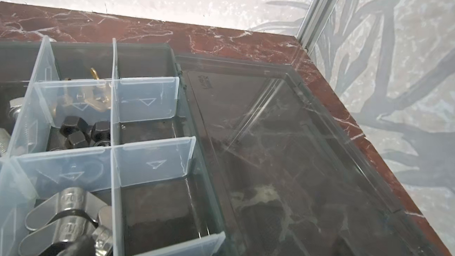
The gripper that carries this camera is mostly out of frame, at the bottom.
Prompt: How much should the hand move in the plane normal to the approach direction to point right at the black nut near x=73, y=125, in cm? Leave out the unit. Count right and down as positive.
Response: [-13.0, 2.1]

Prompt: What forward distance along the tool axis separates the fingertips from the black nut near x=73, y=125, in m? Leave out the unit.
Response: 0.126

